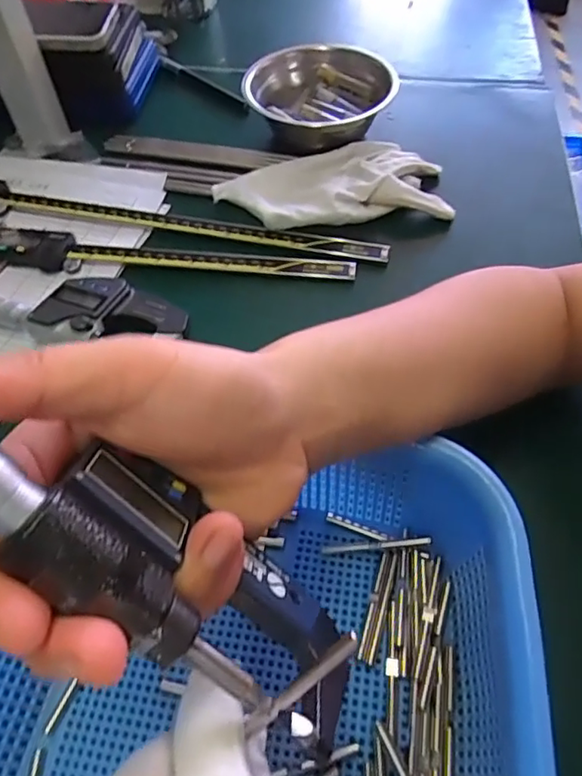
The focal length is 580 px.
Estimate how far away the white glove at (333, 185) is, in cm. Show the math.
Opposite edges: (213, 186), (439, 174)
Real size ~ 18.4 cm
Apparent size = sqrt((439 - 213)**2 + (186 - 174)**2) = 226 px
Distance = focal length * real size / apparent size = 580 * 18.4 / 226 = 47.2 cm
